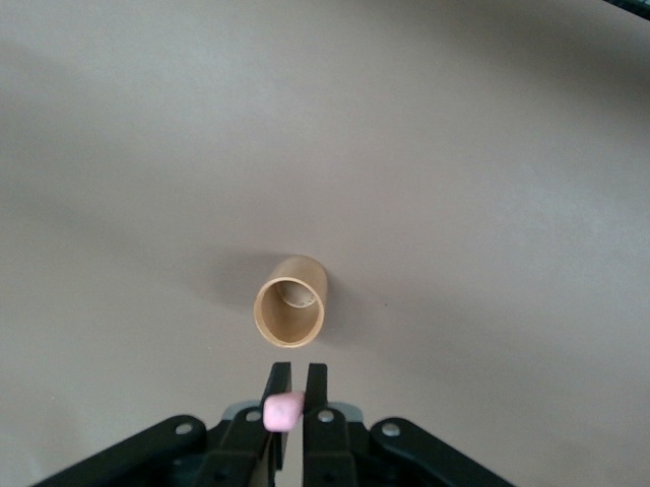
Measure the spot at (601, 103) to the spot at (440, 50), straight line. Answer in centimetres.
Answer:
22.0
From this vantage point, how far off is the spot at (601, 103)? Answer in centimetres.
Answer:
50.1
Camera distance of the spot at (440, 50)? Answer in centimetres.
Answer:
49.5
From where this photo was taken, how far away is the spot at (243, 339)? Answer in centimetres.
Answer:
58.0
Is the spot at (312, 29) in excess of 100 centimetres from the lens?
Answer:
No.
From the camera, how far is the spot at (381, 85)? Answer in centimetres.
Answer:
50.6
